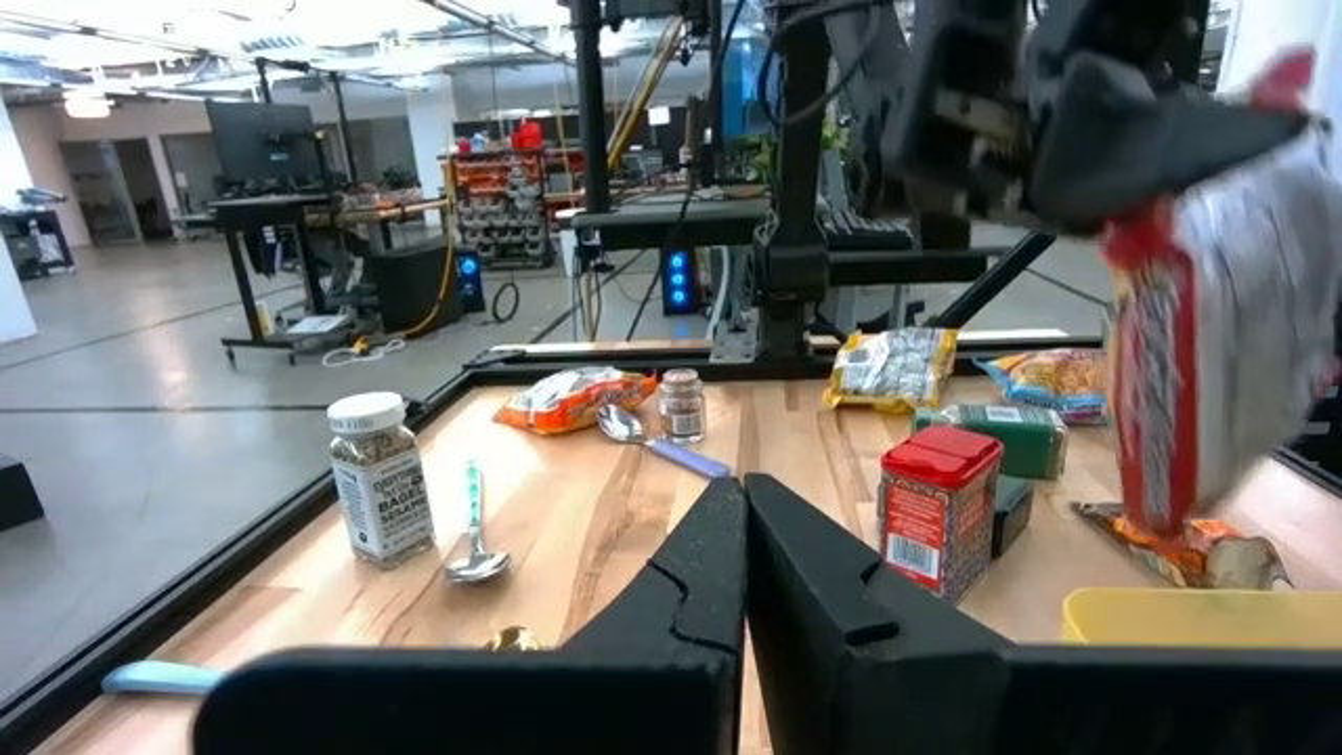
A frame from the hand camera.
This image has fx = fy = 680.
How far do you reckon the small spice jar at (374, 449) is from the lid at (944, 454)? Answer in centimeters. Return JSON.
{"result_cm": 34.2}
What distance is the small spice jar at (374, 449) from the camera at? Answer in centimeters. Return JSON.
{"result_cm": 42.8}
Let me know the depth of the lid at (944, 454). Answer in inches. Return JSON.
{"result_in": 14.6}
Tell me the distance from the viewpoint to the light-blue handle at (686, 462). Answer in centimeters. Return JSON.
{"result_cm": 56.2}
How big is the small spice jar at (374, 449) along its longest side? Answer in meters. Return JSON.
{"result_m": 0.114}
